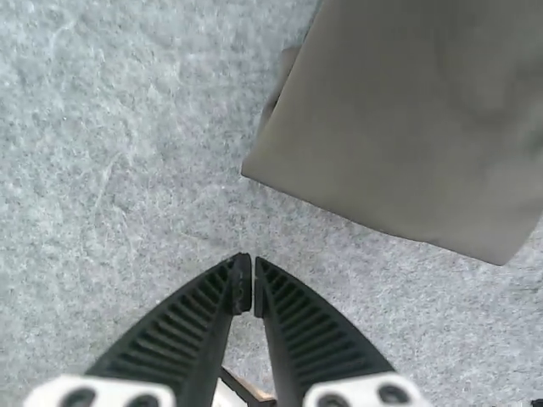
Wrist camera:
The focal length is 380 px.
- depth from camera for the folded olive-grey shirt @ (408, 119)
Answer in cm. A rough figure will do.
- 21 cm
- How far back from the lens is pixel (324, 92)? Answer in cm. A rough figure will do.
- 20 cm
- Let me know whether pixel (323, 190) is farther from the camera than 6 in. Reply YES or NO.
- YES
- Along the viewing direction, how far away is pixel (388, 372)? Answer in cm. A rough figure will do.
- 8 cm
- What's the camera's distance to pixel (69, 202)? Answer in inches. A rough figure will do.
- 9 in
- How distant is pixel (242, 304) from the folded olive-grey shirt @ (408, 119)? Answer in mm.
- 138 mm
